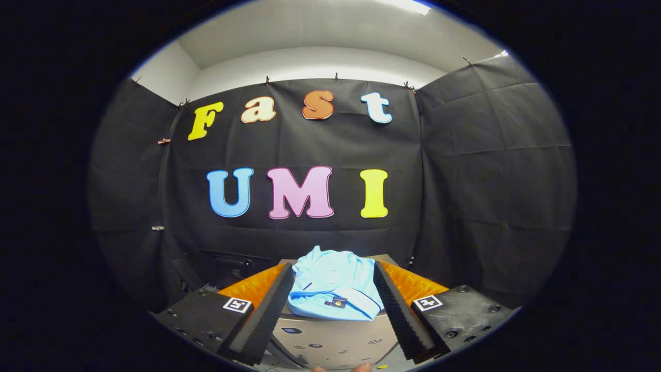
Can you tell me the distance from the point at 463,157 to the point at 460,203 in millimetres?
272

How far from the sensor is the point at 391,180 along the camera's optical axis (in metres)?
0.946

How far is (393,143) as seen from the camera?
966mm

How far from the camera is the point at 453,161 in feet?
2.419

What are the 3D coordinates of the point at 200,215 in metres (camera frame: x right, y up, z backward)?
(-0.847, -0.164, -0.799)

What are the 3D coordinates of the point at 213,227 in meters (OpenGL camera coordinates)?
(-0.737, -0.241, -0.809)

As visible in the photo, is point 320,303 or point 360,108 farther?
point 360,108

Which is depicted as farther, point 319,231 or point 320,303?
point 319,231

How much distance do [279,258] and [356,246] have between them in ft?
1.453

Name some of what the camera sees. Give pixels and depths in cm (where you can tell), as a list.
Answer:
- washing machine (330,338)
- folded light blue shirt (333,289): 28.7 cm

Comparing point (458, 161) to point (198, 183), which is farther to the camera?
point (198, 183)

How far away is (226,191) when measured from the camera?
0.840m

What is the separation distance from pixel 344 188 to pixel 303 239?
1.286 feet

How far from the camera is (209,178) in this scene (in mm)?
825

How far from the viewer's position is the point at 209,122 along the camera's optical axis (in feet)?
2.741

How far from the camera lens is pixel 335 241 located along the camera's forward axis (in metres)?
0.898

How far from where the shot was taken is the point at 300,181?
90.7cm

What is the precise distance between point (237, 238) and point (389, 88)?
61.17 inches
